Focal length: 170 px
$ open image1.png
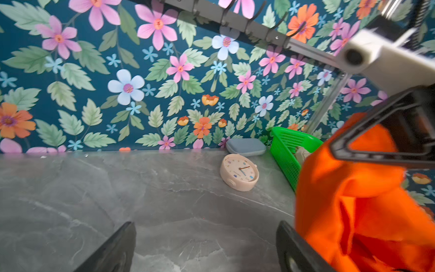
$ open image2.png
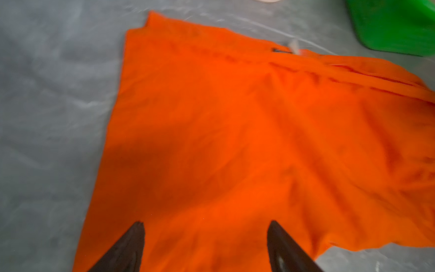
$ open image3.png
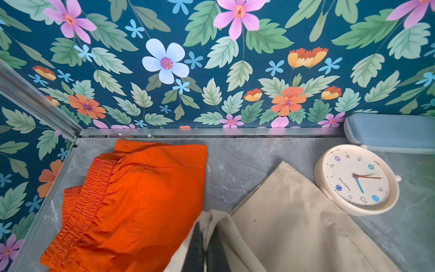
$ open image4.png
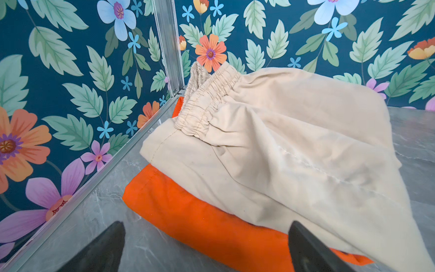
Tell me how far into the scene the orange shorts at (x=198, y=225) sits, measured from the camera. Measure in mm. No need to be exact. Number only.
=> 167
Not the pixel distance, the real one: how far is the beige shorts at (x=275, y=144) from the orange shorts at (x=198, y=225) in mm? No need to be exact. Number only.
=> 109
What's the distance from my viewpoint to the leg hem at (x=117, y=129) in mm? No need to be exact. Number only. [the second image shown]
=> 185
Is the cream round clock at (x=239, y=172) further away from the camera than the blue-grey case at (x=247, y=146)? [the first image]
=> No.
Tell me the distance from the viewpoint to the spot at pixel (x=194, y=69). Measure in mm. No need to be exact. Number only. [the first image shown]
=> 481
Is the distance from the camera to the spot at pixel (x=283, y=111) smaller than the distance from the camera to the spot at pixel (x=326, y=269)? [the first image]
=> No.
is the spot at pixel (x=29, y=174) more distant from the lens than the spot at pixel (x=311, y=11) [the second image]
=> No.
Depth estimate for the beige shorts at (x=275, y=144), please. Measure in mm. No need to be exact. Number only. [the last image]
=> 171
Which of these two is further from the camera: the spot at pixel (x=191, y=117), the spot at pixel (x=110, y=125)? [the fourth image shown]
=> spot at pixel (x=110, y=125)
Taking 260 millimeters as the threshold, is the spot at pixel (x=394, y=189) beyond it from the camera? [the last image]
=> No.
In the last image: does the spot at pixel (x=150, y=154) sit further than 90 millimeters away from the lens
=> Yes.
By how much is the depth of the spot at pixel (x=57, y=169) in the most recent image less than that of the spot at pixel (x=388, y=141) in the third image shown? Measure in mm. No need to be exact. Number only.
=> 124
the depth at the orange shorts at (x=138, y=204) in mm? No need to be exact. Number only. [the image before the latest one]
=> 334
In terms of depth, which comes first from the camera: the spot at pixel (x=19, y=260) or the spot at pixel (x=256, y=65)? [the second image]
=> spot at pixel (x=19, y=260)
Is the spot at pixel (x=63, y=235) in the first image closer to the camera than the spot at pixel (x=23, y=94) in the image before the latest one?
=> Yes.
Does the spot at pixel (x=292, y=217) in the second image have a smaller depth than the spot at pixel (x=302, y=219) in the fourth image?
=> No.
